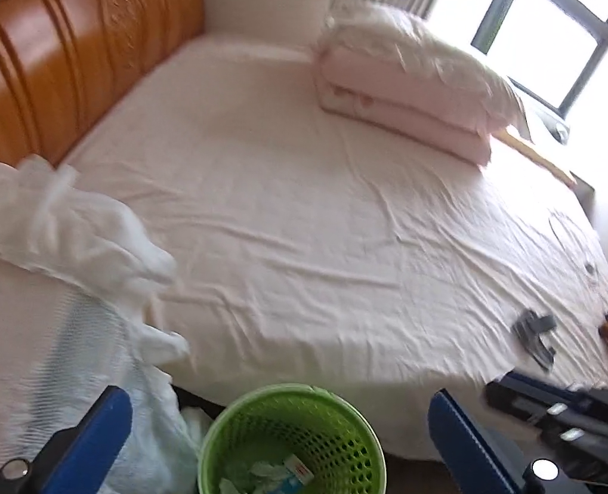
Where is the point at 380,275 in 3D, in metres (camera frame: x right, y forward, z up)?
(0.156, 0.740, -0.057)

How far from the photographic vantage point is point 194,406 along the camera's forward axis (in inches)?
22.75

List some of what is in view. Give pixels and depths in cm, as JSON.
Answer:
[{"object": "bed", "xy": [316, 240], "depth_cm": 75.4}, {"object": "blue-and-white wrapper", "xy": [289, 482], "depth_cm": 60.0}]

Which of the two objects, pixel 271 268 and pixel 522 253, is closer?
pixel 271 268

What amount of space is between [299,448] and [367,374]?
231 mm

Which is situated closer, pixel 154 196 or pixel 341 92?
pixel 154 196

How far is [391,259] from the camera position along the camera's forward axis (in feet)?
2.564

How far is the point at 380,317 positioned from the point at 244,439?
352mm

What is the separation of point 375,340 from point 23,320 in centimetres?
55.0

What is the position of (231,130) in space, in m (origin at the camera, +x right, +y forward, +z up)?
(-0.186, 0.936, 0.312)

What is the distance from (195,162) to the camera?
32.12 inches

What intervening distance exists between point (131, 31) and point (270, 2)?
30.67 inches

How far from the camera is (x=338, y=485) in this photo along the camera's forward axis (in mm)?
548

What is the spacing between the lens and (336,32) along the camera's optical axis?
3.157 feet

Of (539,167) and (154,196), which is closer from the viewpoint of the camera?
(154,196)

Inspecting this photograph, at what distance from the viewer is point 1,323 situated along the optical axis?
0.188 m

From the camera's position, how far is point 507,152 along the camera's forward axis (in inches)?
56.62

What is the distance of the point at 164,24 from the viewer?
3.390ft
